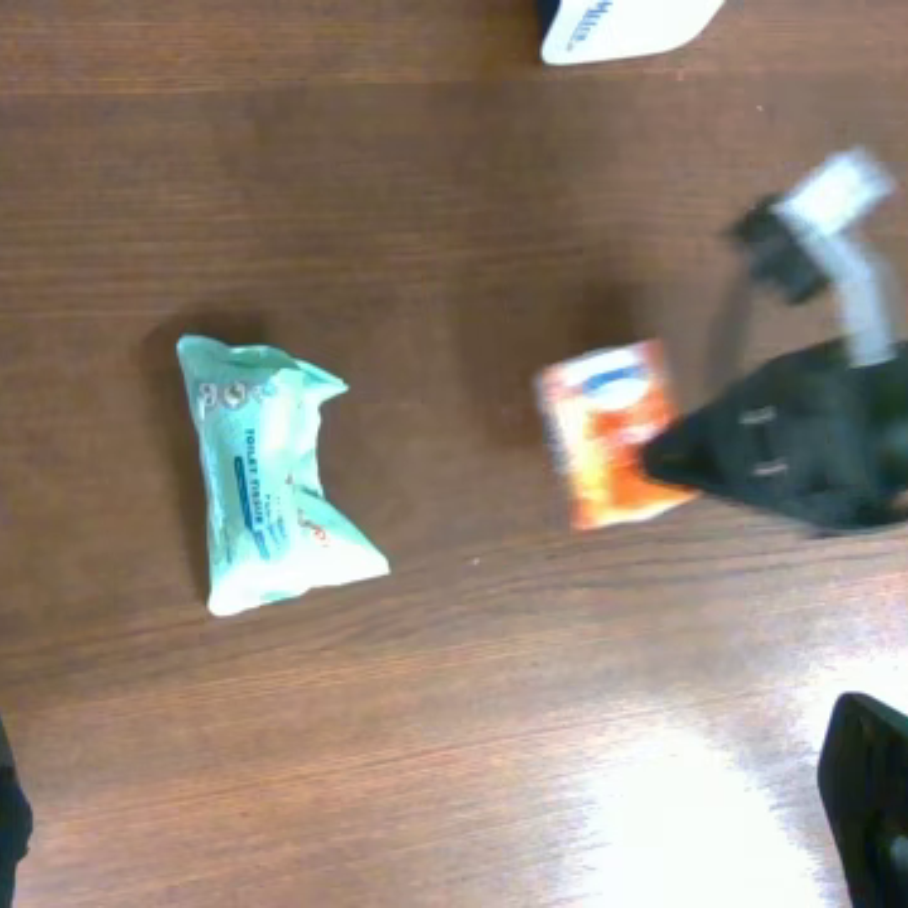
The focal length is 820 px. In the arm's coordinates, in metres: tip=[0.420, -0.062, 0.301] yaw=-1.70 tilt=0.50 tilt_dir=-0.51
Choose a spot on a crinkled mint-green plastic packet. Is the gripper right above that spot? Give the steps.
Crinkled mint-green plastic packet: at (288, 546)
Spot straight below the gripper: (298, 535)
Gap right in the image ≈ -0.003 m
Gap up in the image ≈ -0.004 m
Image right, in the arm's axes = (cos(yaw), sin(yaw)) = (cos(-1.70), sin(-1.70)) = (-0.129, -0.992)
Image up, in the arm's axes = (-sin(yaw), cos(yaw)) = (0.992, -0.129)
Move = gap right × image right + gap up × image up = -0.003 × (-0.129, -0.992) + (-0.004) × (0.992, -0.129) = (-0.004, 0.003) m
Goal = tip + move = (0.420, -0.062) + (-0.004, 0.003) = (0.416, -0.059) m
Distance to move = √((-0.004)² + 0.003²) = 0.005 m
Lined up (within 0.02 m)? 0.005 < 0.02, so yes
